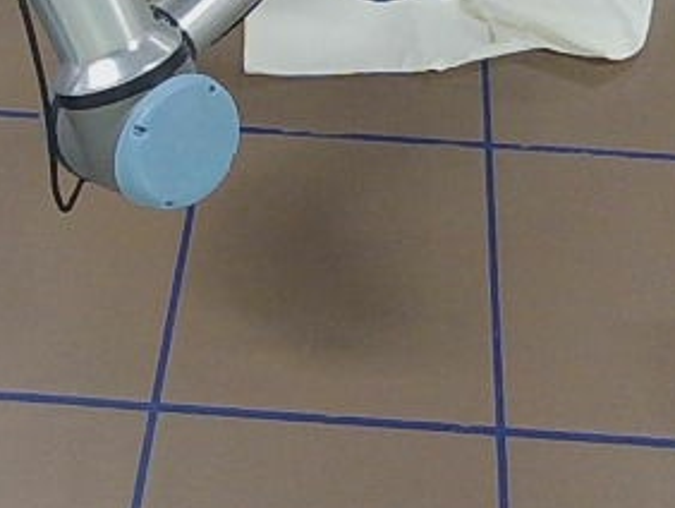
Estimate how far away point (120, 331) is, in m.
1.075
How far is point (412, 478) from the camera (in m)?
0.978
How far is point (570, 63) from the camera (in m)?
1.324
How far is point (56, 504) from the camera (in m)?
0.962
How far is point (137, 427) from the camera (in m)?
1.010
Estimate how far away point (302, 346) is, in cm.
106.2
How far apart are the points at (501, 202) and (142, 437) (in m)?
0.544
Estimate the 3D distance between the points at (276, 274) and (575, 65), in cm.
55.8
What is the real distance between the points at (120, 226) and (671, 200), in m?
0.735
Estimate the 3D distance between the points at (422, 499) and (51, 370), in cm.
45.6
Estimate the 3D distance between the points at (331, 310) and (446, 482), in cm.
24.2
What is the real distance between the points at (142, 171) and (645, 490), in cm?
66.5
